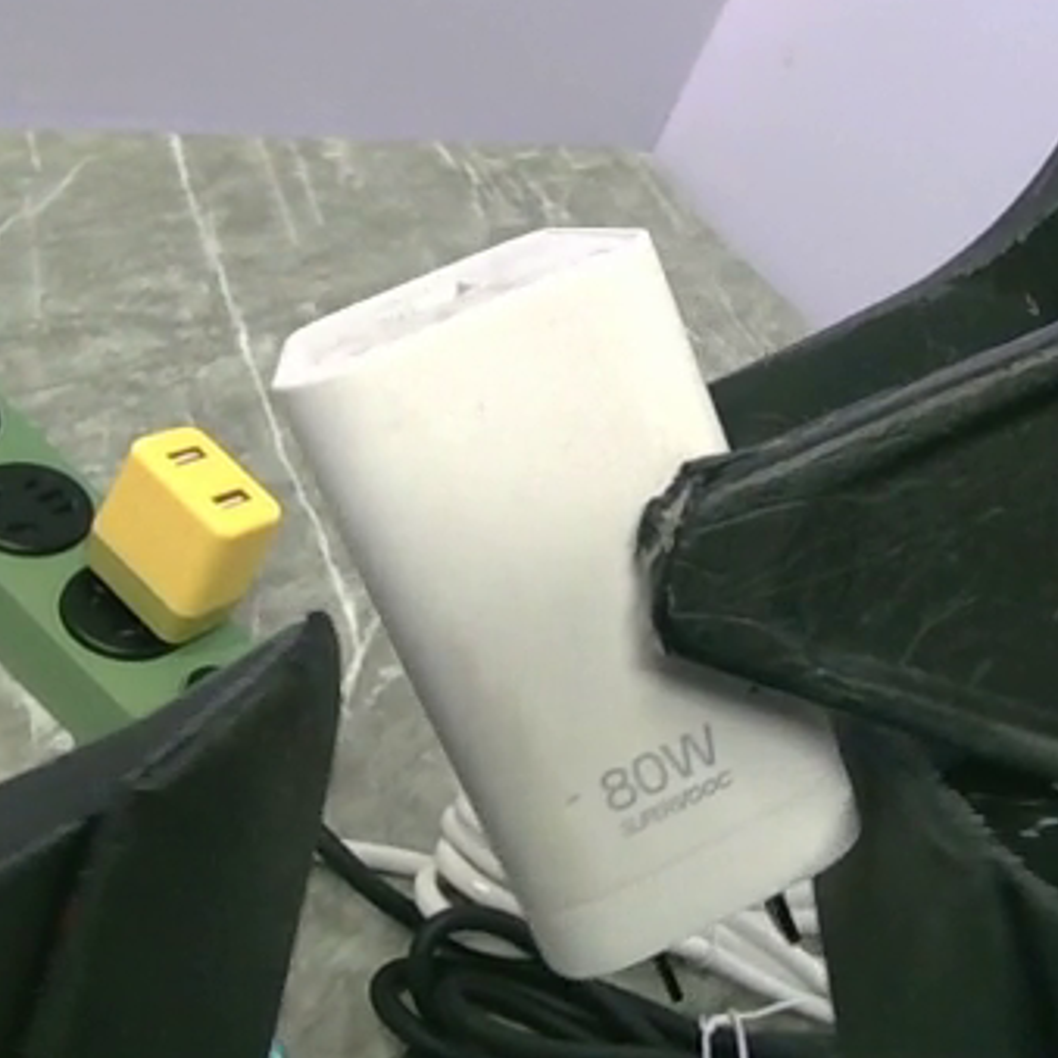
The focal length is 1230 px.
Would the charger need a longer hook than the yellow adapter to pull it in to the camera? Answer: No.
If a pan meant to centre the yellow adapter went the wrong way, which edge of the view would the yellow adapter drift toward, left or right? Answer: Left.
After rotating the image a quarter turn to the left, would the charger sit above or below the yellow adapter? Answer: Above.
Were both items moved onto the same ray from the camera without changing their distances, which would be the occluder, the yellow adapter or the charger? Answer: The charger.
